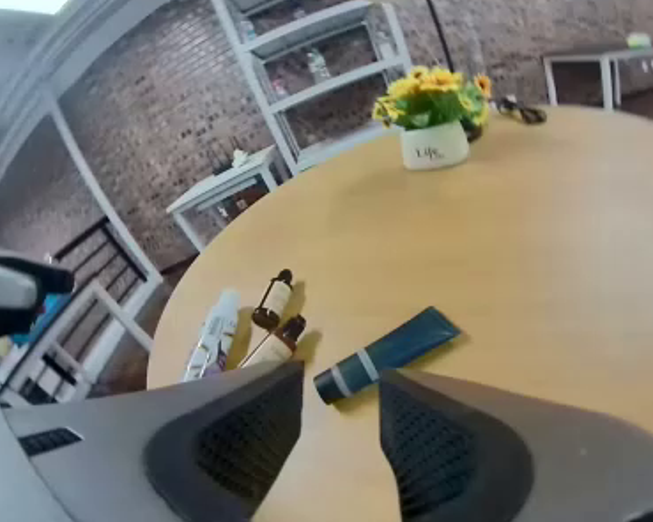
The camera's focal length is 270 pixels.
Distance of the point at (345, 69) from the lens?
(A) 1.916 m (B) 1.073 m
A
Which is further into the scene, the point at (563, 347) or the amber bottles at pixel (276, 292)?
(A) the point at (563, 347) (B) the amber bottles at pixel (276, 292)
B
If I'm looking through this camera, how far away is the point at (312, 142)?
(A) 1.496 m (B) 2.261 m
B
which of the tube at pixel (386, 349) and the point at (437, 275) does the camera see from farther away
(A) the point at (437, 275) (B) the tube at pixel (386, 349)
A
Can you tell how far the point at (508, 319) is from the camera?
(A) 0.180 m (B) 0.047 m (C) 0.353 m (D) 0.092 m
A
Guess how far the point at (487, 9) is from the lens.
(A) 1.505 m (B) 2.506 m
A
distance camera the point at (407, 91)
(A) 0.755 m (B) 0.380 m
B
